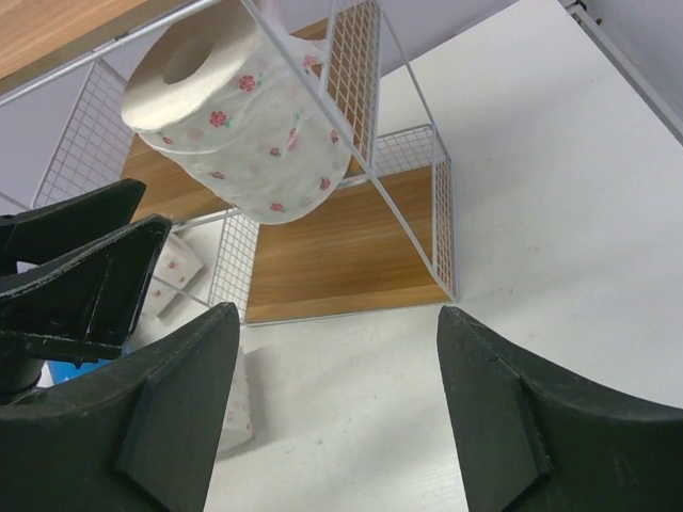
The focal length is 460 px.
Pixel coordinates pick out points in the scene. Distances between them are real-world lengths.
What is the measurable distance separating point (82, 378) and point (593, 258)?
49.6 centimetres

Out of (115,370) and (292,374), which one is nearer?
(115,370)

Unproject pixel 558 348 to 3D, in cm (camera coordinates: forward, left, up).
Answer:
(45.3, -21.4, -9.1)

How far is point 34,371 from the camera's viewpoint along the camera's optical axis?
10.58 inches

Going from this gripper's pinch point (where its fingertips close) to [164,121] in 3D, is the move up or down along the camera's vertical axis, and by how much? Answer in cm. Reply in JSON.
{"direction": "up", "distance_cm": 9.2}

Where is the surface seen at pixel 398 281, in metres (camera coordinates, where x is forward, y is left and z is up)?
(0.554, -0.068, -0.030)

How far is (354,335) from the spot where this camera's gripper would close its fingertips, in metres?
0.424

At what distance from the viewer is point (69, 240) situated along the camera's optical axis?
0.993 ft

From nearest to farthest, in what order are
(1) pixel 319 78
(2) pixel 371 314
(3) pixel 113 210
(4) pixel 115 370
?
(4) pixel 115 370 → (1) pixel 319 78 → (3) pixel 113 210 → (2) pixel 371 314

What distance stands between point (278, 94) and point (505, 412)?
22.4 centimetres

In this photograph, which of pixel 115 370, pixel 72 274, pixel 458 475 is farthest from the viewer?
pixel 458 475

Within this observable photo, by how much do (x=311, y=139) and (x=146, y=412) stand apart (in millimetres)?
237

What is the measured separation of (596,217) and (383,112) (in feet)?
1.124

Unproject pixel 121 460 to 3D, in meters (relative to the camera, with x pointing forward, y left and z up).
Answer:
(0.071, 0.034, -0.031)

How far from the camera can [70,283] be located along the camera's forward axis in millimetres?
245

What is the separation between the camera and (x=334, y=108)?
29.0 centimetres

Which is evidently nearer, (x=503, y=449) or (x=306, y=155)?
(x=503, y=449)

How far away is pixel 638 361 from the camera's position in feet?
1.370

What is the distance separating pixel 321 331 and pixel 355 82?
1.129 ft

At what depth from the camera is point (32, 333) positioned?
0.239 metres

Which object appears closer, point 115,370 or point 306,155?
point 115,370

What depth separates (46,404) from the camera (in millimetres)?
68

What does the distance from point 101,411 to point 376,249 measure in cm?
52.9

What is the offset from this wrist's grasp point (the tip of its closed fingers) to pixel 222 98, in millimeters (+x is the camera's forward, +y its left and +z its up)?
(97, 62, 102)

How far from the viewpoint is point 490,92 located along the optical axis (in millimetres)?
626

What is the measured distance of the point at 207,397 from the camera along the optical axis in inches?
4.56

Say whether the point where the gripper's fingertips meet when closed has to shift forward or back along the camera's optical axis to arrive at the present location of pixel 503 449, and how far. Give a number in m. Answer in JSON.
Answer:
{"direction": "back", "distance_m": 0.061}
